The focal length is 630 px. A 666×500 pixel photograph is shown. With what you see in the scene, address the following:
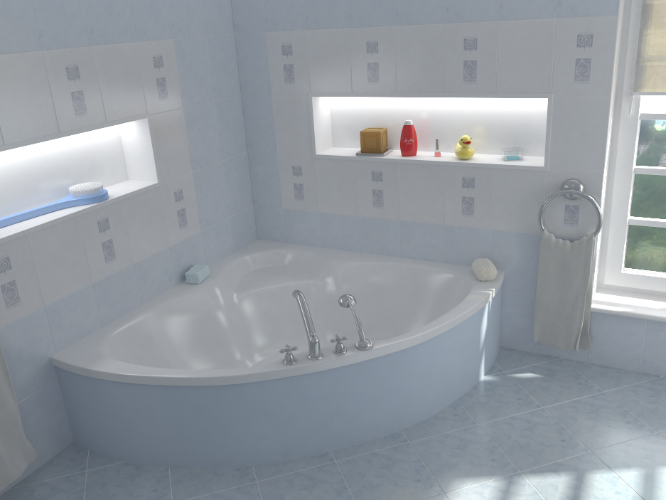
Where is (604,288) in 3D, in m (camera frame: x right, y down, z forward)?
(1.41, 0.20, 3.24)

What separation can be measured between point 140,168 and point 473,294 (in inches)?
69.0

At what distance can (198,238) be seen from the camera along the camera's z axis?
11.4 ft

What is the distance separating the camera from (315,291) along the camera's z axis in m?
3.50

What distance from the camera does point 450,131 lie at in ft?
10.9

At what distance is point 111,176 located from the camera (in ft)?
10.2

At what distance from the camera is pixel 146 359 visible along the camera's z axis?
3.00 m

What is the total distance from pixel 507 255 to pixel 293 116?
54.7 inches

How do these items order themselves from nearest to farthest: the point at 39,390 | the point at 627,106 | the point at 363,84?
the point at 39,390
the point at 627,106
the point at 363,84

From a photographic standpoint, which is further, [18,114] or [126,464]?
[126,464]

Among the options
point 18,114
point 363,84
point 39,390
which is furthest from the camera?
point 363,84

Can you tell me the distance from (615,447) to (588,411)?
252mm

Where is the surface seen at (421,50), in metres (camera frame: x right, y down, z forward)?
(0.43, -0.97, 3.07)

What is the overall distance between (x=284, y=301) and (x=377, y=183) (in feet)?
2.69

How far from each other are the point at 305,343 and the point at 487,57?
1.75 meters

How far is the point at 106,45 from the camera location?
9.10ft

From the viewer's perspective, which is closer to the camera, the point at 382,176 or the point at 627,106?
the point at 627,106

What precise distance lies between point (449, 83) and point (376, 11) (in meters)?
0.51

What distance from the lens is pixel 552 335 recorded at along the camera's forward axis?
10.4 feet

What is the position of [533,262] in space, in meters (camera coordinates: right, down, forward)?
(1.01, 0.06, 3.16)

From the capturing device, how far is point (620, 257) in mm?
3129

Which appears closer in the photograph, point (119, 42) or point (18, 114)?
point (18, 114)

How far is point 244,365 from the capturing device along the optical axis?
331 cm
